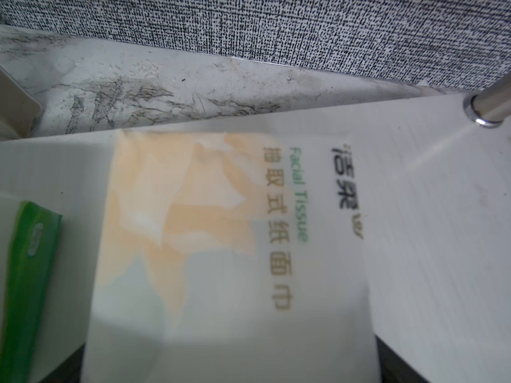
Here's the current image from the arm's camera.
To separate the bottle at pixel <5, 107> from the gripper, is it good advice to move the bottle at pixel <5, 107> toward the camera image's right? no
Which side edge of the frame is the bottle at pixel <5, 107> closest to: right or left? left
